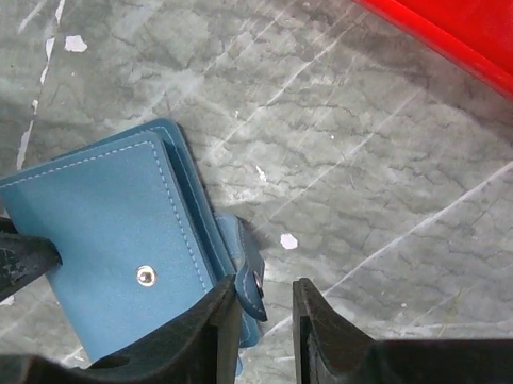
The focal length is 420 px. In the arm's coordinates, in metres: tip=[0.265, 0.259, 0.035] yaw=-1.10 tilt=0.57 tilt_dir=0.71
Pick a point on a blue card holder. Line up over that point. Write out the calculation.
Blue card holder: pixel (131, 224)
Where the gripper would land: (285, 252)
Gap right in the image ≈ -0.055 m
Gap up in the image ≈ 0.015 m
Image right, in the arm's axes = (cos(yaw), sin(yaw)) = (cos(-1.10), sin(-1.10)) = (0.454, -0.891)
Image up, in the arm's axes = (-sin(yaw), cos(yaw)) = (0.891, 0.454)
Move = gap right × image right + gap up × image up = -0.055 × (0.454, -0.891) + 0.015 × (0.891, 0.454) = (-0.012, 0.056) m
New position = tip + move = (0.265, 0.259) + (-0.012, 0.056) = (0.253, 0.315) m
Length of the move = √((-0.012)² + 0.056²) = 0.057 m
Lined up already (within 0.02 m)? 0.057 ≥ 0.02, so no
